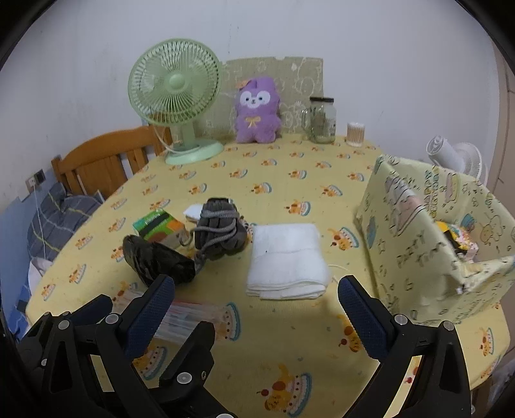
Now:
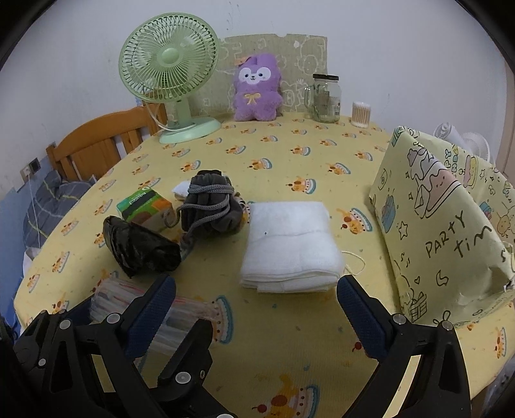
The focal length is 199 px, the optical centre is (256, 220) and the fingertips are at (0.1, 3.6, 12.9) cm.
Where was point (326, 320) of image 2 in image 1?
[316, 321]
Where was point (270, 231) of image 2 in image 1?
[270, 249]
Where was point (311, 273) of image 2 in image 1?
[303, 283]
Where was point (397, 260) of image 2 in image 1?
[377, 271]
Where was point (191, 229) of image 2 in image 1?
[203, 247]
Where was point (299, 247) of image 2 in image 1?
[293, 262]
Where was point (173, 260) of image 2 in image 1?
[189, 273]
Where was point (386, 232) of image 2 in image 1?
[369, 248]
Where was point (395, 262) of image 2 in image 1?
[376, 273]
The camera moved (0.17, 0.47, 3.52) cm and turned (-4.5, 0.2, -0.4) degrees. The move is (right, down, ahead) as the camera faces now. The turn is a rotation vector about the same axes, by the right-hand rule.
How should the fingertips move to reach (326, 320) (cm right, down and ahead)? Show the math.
Match in image 1: (316, 321)
Lens distortion: too large to triangulate
Depth ≈ 12.0 cm
Right of the camera ≈ 4.9 cm
Down from the camera ≈ 7.0 cm
From the fingertips = (right, down, depth) - fingertips = (4.9, 7.0, 12.0) - (0.1, 3.6, 12.9) = (4.8, 3.4, -0.9) cm
Is that point where the fingertips would close? no
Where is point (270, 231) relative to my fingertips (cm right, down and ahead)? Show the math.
Match in image 1: (270, 249)
Lens distortion: small
With the camera's turn undone = (270, 249) rotated by (4.5, -0.2, 0.4) degrees = (269, 233)
Disparity in y = 233 - 231 = 2 px, too small to triangulate
Depth ≈ 15.4 cm
Right of the camera = (x - centre x) · depth / focal length = (270 - 256) · 15.4 / 199 = 1.1 cm
Down from the camera = (y - centre y) · depth / focal length = (231 - 220) · 15.4 / 199 = 0.9 cm
From the fingertips = (right, down, depth) - fingertips = (1.1, 0.9, 15.4) - (0.1, 3.6, 12.9) = (1.0, -2.7, 2.5) cm
Is that point where the fingertips would close? no
